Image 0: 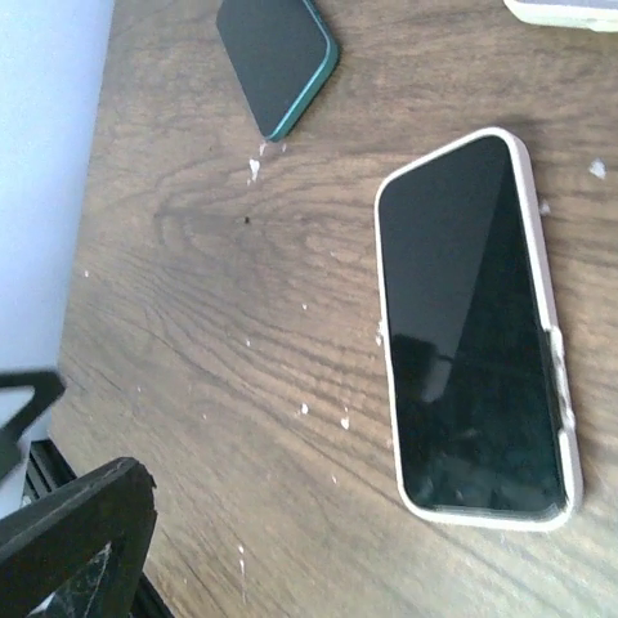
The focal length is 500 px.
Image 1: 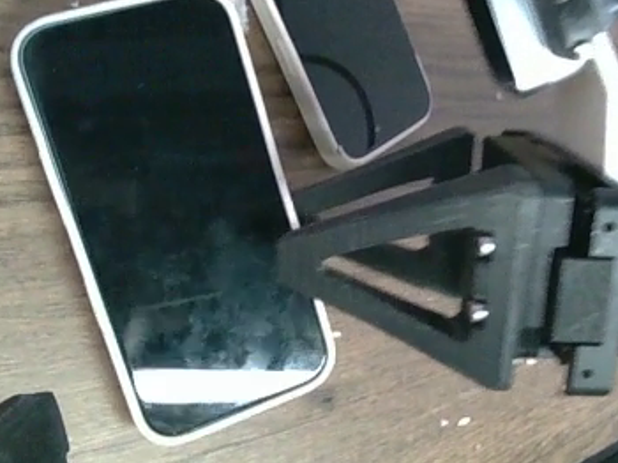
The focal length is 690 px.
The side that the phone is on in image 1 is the left.
